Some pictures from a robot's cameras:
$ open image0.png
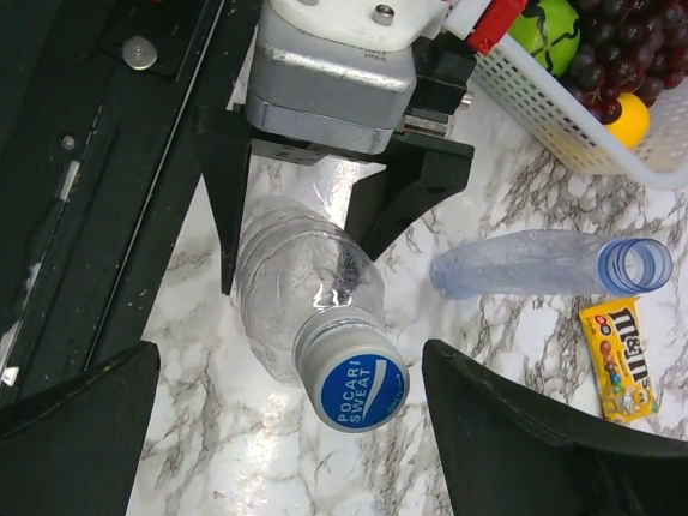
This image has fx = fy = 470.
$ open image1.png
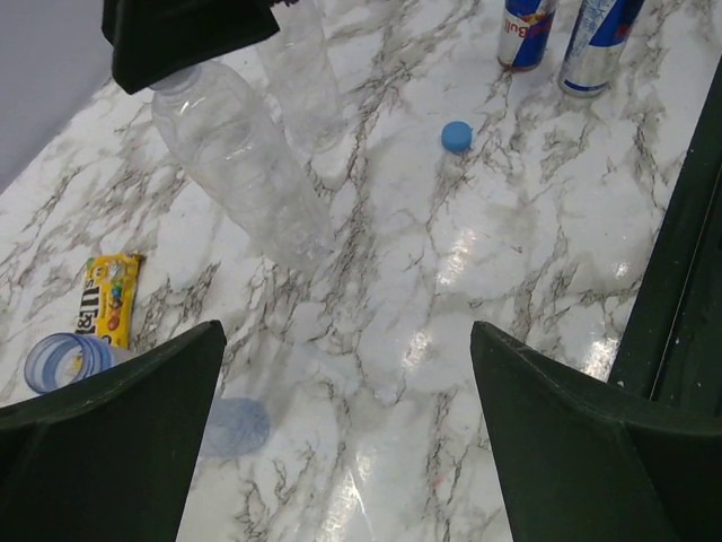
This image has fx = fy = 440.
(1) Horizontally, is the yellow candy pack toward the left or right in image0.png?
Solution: right
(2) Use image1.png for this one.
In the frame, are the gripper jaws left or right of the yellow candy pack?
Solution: right
